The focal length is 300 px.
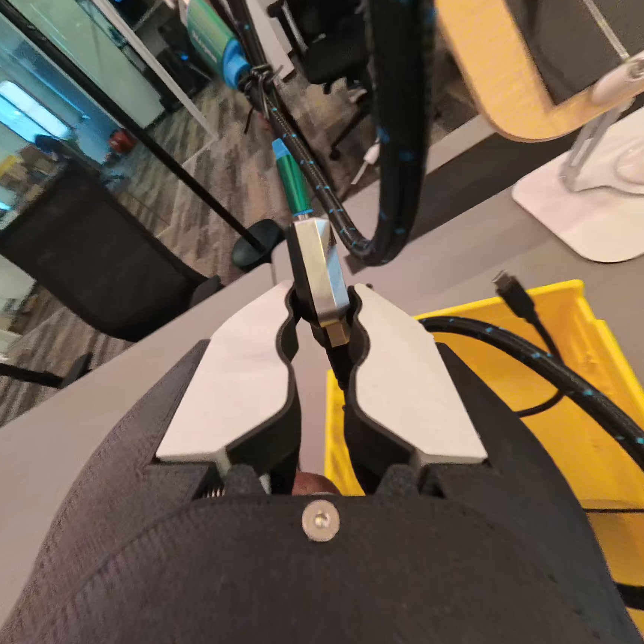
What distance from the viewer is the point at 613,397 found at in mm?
206

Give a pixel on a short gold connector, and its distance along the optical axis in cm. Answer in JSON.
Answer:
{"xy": [337, 334], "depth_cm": 11.6}

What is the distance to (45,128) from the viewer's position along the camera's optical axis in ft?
14.291

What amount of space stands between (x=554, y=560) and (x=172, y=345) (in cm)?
73.0

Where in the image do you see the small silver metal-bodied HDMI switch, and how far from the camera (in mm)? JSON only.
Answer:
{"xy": [320, 270], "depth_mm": 106}

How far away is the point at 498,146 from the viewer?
1.456ft

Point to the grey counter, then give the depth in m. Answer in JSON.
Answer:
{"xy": [80, 399], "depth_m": 0.784}

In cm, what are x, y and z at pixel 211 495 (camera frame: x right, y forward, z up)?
(-2.3, 6.3, -3.5)

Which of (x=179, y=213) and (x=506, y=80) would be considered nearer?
(x=506, y=80)

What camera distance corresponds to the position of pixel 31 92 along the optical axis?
4.087 m

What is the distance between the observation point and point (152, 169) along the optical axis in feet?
14.476

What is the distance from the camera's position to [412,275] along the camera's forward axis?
424mm

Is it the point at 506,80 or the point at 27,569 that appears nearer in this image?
the point at 506,80

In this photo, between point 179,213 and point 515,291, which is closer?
point 515,291

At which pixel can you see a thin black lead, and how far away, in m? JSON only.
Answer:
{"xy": [517, 301], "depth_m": 0.174}

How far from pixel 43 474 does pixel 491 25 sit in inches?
41.86

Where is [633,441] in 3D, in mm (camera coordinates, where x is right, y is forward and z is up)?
(105, 104, -40)

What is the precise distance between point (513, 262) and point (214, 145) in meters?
4.024

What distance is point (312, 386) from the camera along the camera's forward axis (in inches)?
16.81

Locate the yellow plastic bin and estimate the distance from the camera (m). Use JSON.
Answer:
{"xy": [572, 340], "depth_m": 0.239}

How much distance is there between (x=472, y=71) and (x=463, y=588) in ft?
1.006

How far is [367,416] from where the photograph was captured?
7.1 cm
